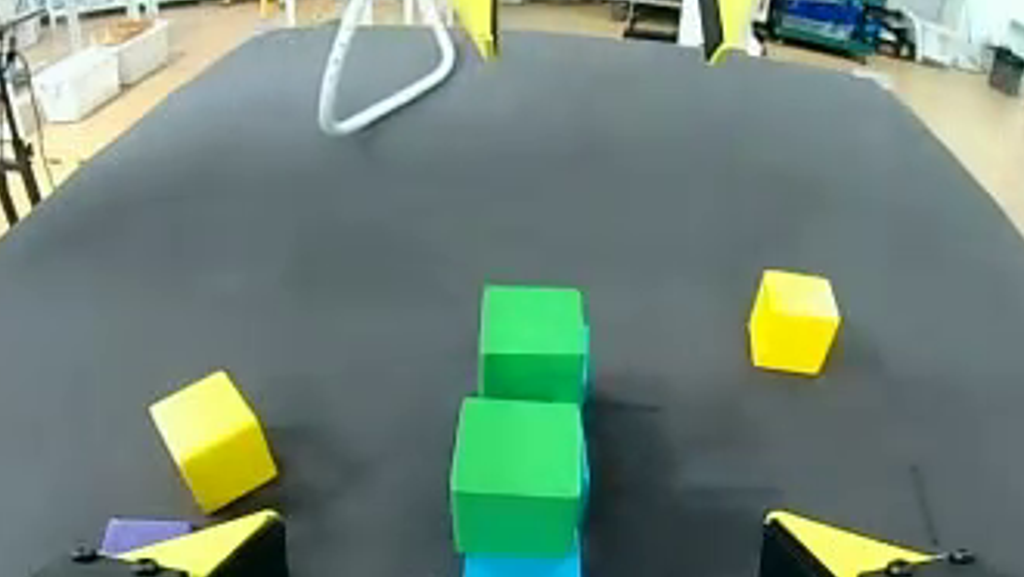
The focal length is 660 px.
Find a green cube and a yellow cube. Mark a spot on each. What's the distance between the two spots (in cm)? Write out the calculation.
Green cube: at (516, 457), depth ≈ 15.1 cm
Yellow cube: at (206, 423), depth ≈ 18.5 cm
Offset in the image plane ≈ 10.0 cm
Depth offset = 18.5 − 15.1 = 3.4 cm
Total distance = √(offset in the image plane² + depth offset²) = √(10.0² + 3.4²) = 10.6 cm
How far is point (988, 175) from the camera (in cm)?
239.0
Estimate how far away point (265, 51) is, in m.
0.57
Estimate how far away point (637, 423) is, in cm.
23.8
